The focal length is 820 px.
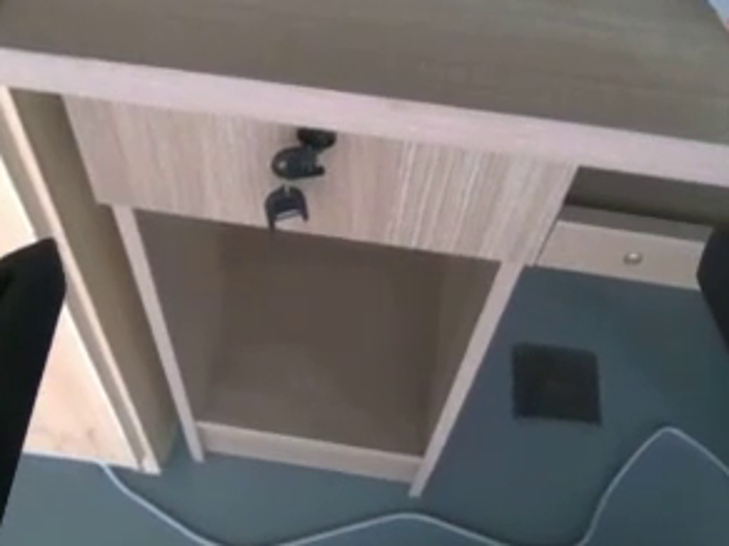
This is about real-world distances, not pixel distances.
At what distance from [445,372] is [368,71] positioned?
17.49 inches

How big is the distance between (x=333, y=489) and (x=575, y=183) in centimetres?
61.2

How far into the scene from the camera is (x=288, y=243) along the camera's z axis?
1026 millimetres

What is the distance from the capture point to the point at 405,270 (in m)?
1.020

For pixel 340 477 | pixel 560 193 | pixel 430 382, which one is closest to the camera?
pixel 560 193

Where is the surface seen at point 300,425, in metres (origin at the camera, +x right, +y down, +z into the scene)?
(-0.068, 0.170, 0.899)

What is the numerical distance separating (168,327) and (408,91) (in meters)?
0.372

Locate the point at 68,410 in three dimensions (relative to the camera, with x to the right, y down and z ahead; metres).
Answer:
(-0.281, 0.132, 0.762)

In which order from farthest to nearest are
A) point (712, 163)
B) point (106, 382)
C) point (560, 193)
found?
point (106, 382) → point (560, 193) → point (712, 163)

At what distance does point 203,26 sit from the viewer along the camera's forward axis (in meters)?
0.423

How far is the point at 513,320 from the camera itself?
3.783ft

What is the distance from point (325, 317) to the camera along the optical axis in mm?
973

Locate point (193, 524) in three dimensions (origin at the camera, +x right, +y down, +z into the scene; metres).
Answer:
(-0.202, 0.302, 0.957)

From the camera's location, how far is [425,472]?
3.026 feet

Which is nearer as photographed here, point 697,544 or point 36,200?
point 36,200

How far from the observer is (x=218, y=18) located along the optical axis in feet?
1.403

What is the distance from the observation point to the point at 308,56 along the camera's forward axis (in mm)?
419

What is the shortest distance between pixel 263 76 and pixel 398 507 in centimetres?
70.8

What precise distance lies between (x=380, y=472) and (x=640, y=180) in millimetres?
572

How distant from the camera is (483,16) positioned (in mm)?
446

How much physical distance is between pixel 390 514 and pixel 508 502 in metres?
0.147

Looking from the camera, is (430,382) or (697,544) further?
(697,544)

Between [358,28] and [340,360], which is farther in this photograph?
[340,360]
